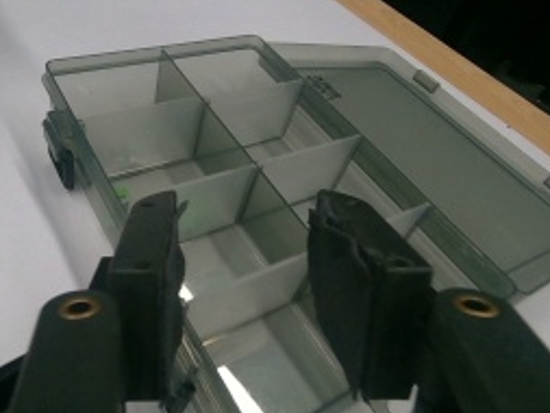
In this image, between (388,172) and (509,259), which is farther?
(509,259)

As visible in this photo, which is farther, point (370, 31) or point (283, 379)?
point (370, 31)

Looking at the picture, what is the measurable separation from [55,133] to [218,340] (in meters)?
0.12

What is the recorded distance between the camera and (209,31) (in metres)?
0.36

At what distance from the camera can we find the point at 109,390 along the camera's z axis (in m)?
0.05

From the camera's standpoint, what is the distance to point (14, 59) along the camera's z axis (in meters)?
0.28

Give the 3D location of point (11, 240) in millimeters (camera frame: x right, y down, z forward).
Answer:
(-116, 15, 195)

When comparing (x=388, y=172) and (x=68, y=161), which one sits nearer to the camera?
(x=68, y=161)

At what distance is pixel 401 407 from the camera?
0.15m

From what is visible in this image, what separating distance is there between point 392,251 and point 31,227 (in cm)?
17.7

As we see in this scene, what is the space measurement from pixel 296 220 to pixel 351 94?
168 millimetres

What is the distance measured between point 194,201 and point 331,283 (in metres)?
0.12

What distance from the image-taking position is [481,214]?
29.3cm

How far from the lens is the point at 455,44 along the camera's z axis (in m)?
1.47

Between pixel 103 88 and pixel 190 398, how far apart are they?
168 mm

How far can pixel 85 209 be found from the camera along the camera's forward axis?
0.715ft

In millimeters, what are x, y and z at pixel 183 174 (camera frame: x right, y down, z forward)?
(-49, -17, 250)

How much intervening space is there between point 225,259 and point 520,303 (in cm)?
15.2

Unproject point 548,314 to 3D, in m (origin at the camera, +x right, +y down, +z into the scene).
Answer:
(0.135, 0.054, 0.258)

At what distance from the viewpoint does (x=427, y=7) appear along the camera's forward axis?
142.4 cm

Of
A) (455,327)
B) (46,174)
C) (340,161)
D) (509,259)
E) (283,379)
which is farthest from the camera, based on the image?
(509,259)

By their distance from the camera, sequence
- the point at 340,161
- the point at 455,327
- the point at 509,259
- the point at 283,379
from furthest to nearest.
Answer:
the point at 509,259
the point at 340,161
the point at 283,379
the point at 455,327

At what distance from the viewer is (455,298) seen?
74mm
